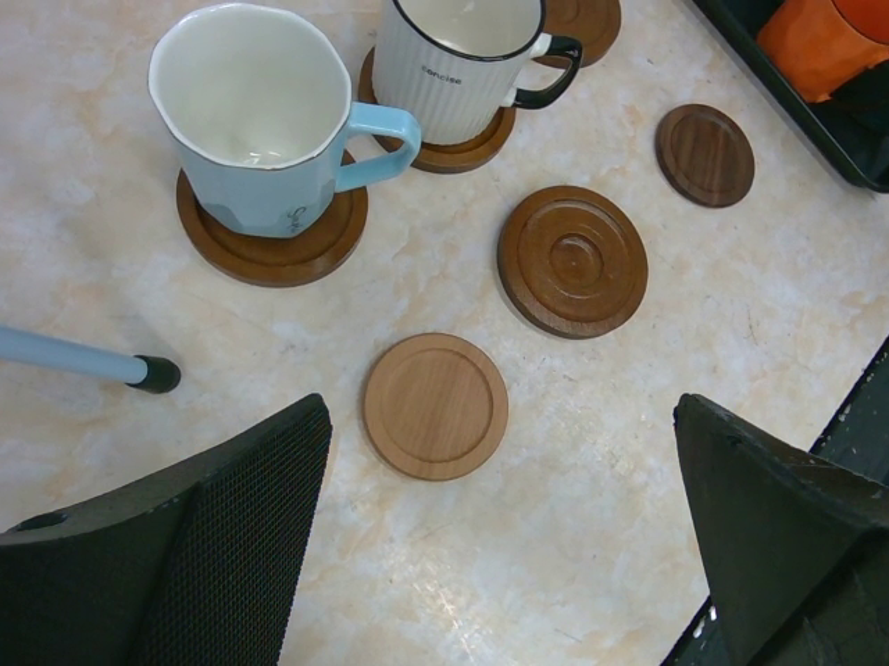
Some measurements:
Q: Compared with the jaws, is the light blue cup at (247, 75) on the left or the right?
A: Left for the light blue cup at (247, 75).
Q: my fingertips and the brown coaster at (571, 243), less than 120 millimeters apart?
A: No.
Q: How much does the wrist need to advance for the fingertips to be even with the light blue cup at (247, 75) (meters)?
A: 0.210 meters forward.
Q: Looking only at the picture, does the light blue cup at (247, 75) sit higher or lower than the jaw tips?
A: The light blue cup at (247, 75) is higher in the picture.
